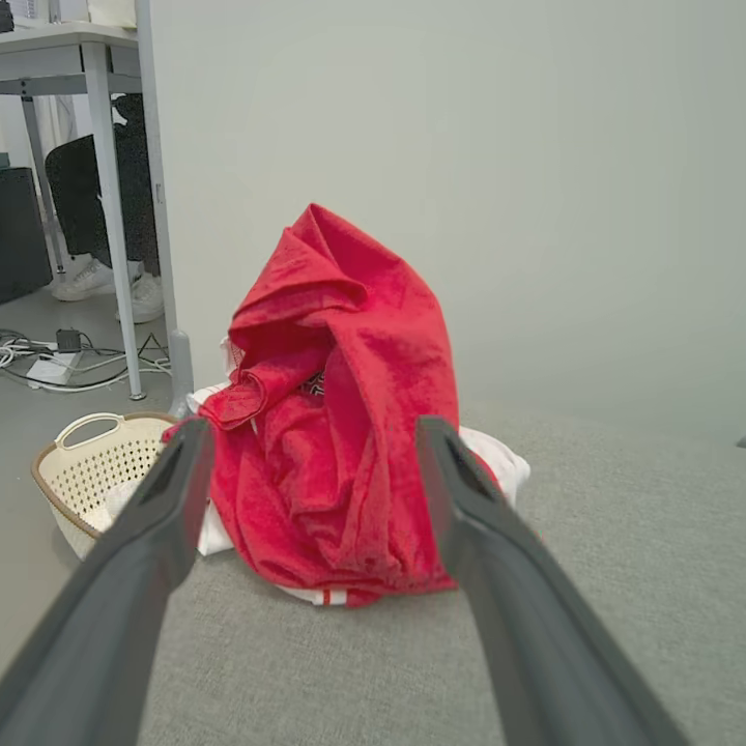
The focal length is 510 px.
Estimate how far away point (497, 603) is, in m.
0.070
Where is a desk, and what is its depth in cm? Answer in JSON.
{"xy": [6, 62], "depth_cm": 114.1}
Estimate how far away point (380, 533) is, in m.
0.228
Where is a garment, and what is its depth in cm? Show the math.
Pixel: (336, 414)
Opposite edges: (324, 589), (333, 215)
Span in pixels = √((333 − 324)² + (589 − 215)²) = 374 px
Actual span ≈ 19.7 cm
Depth = focal length × actual span / span in pixels = 510 × 19.7 / 374 = 26.9 cm
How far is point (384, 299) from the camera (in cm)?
26.5
